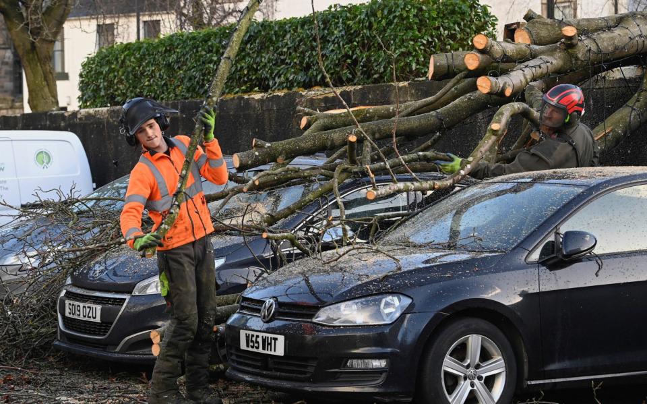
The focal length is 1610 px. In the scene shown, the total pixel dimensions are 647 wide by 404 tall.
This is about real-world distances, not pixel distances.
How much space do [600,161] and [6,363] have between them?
25.9ft

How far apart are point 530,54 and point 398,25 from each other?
6525mm

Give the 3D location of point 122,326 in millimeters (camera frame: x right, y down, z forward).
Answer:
(-1528, 947, 12244)

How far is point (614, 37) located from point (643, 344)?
7040 millimetres

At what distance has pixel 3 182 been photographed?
2118cm

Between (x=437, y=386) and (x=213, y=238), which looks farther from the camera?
(x=213, y=238)

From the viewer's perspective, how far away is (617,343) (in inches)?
396

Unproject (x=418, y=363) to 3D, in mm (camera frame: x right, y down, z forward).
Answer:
(539, 921, 9185)

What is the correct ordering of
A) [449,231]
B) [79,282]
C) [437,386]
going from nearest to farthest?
[437,386] → [449,231] → [79,282]

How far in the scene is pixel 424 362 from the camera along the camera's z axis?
9212 millimetres

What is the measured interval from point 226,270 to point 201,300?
1.84 metres

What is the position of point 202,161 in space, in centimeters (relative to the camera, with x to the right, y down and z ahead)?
(-82, -27, 1091)

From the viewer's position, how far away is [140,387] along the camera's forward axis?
1199 centimetres

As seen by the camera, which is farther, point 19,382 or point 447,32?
point 447,32

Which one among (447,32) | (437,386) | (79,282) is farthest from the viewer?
(447,32)

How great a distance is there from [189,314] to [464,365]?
2.00 m

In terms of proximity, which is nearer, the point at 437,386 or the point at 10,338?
the point at 437,386

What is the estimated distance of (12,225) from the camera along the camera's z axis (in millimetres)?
17013

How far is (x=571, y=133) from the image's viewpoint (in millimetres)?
13418

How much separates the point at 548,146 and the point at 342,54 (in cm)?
1025

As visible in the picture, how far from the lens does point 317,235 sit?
508 inches

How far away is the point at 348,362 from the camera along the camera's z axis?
929cm

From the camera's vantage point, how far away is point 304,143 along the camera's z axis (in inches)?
592
